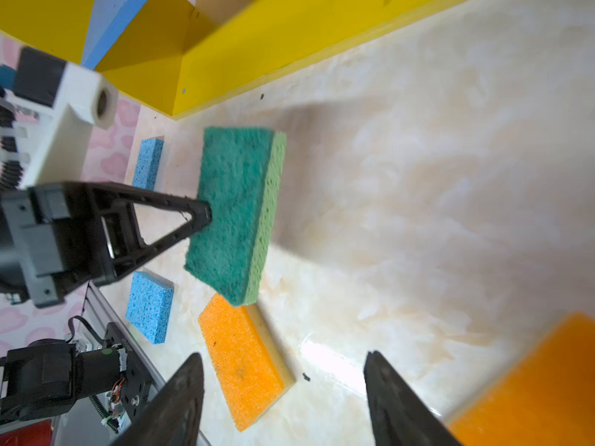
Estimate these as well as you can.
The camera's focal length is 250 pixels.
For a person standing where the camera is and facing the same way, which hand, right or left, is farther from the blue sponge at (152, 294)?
right
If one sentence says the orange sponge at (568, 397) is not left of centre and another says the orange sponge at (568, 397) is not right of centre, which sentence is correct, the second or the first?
the first
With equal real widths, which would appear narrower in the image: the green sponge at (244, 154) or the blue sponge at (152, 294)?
the blue sponge
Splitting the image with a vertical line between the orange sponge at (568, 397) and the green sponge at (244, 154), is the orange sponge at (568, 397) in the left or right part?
right
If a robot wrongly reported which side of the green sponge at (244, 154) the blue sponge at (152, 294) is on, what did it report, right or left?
right
